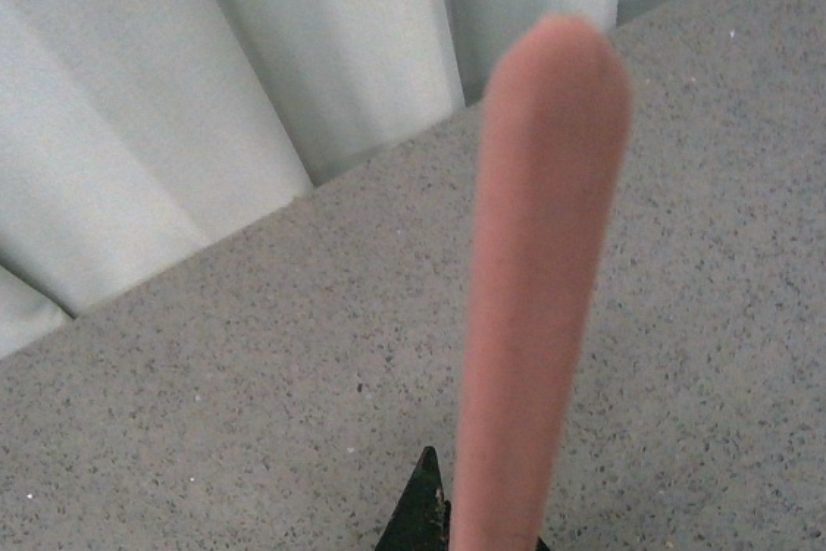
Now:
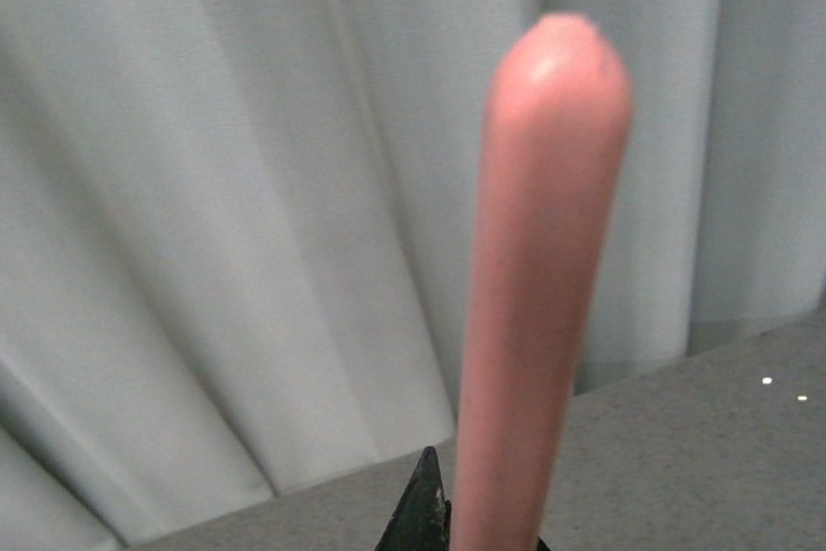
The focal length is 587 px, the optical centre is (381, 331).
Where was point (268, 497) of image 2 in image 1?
[59, 321]
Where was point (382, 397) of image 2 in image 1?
[170, 134]
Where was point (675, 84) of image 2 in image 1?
out of view
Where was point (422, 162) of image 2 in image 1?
out of view
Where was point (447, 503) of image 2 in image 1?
on the gripper
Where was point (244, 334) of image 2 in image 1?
out of view
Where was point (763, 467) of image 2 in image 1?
[735, 147]
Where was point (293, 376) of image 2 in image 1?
[3, 115]
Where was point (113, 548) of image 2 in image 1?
out of view
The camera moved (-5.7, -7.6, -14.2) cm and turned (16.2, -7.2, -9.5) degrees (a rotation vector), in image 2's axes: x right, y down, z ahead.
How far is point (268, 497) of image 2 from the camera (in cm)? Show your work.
Match in image 1: (59, 321)
Lens distortion: small
Corrected for the turn = (59, 321) rotated by (-16.2, 7.2, 9.5) degrees = (136, 439)
Disparity in x = 136 - 268 = -132 px
Pixels from centre = 136 - 381 = -245 px
Depth = (focal length * move right - pixels from centre * move ahead) / disparity = (587 * (-5.7) - (-245) * (-14.2)) / (-132) = (-3345.9 - 3479) / (-132) = -6824.9 / (-132) = 51.7 cm
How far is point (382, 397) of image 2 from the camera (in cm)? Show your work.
Match in image 1: (170, 134)
Lens distortion: small
Corrected for the turn = (170, 134) rotated by (-16.2, 7.2, 9.5) degrees = (278, 287)
Disparity in y = 287 - 397 = -110 px
Pixels from centre = 287 - 331 = -44 px
Depth = (focal length * move down - pixels from centre * move ahead) / disparity = (587 * (-7.6) - (-44) * (-14.2)) / (-110) = (-4461.2 - 624.8) / (-110) = -5086 / (-110) = 46.2 cm
